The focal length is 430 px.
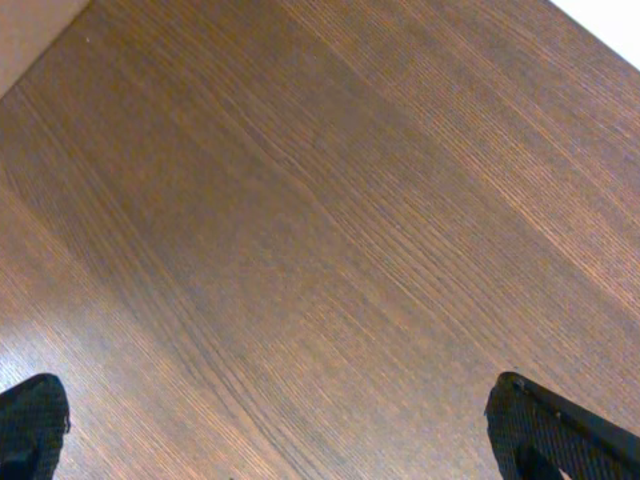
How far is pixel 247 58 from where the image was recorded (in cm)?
37.5

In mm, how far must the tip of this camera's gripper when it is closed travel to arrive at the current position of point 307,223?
271

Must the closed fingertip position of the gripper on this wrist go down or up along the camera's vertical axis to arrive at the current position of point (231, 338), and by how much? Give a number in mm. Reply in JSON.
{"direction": "down", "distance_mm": 47}

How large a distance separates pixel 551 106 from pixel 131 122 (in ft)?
1.166

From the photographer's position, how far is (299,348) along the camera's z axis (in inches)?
13.86

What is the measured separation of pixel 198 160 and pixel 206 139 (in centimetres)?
2.0

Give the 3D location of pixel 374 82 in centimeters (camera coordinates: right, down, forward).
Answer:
(4.5, -13.4, 37.2)

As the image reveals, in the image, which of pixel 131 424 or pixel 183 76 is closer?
pixel 131 424

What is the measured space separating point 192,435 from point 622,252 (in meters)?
0.372

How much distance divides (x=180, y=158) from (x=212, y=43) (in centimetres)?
10.7

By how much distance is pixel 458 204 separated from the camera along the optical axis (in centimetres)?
36.2

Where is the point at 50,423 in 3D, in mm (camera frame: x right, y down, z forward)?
(-56, 38, 84)

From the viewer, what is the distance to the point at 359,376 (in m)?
0.350

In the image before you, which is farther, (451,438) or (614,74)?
(614,74)

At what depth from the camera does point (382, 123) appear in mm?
368

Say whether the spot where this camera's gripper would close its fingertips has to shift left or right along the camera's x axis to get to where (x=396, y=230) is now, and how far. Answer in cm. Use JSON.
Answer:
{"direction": "right", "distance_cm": 7.1}

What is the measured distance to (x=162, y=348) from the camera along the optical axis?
35.3cm

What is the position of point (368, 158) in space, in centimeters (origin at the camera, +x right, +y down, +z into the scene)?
(4.0, -6.8, 36.6)

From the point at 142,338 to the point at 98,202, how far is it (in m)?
0.125

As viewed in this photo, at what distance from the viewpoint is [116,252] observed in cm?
36.0

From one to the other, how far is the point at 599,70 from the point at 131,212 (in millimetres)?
407

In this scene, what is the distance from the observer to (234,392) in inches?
13.75

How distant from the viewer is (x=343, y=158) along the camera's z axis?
366 mm

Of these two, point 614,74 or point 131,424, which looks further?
point 614,74

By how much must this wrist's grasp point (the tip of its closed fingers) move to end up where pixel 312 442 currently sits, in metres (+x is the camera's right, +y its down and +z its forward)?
(0.003, 0.128, 0.251)
